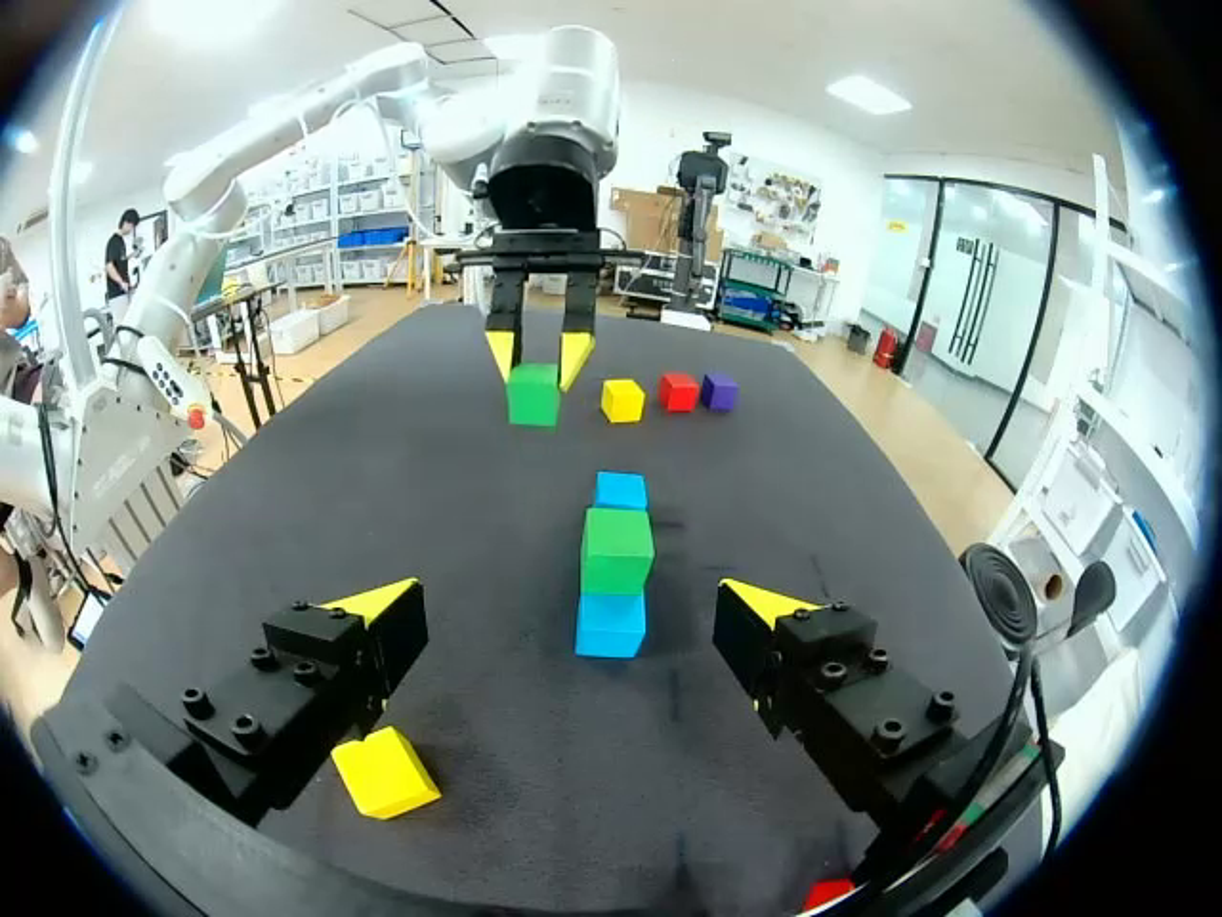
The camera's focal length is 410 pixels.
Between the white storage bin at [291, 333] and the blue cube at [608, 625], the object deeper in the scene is the white storage bin.
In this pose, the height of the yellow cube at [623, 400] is 2.8 cm.
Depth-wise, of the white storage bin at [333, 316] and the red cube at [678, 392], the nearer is the red cube.
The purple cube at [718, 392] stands 2.8 cm high.
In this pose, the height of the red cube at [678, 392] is 2.9 cm.
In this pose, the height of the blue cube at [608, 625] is 2.8 cm.
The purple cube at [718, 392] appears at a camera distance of 41.5 cm.
